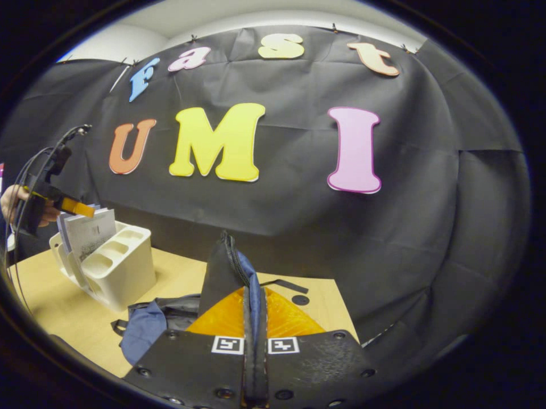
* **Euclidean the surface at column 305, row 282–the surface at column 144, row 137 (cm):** 95.8
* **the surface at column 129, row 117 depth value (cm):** 64.7
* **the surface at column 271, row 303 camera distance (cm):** 10.7
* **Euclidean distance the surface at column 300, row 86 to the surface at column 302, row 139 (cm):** 24.8
